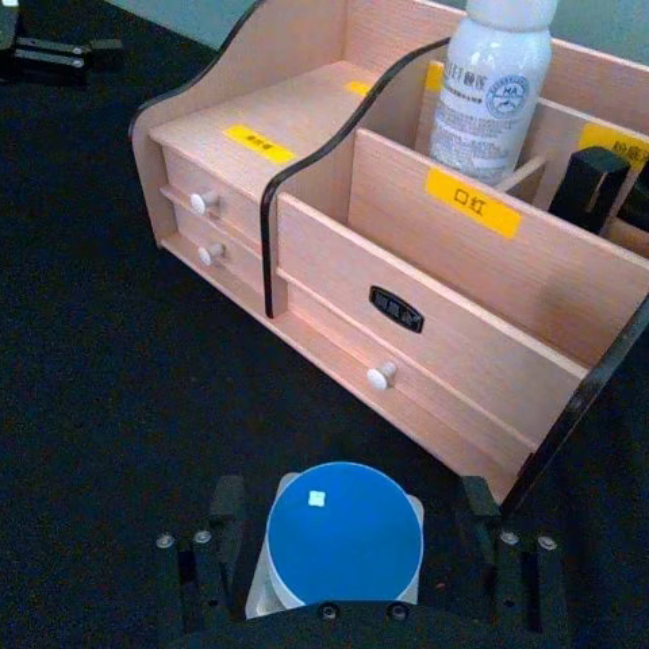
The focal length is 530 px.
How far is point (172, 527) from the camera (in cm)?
23.5
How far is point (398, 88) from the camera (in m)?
0.29
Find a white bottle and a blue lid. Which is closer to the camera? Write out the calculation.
White bottle: at (499, 54), depth ≈ 21.6 cm
Blue lid: at (349, 546), depth ≈ 17.7 cm
Compare the depths: 17.7 < 21.6
Closer to the camera: blue lid
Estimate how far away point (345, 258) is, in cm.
24.6
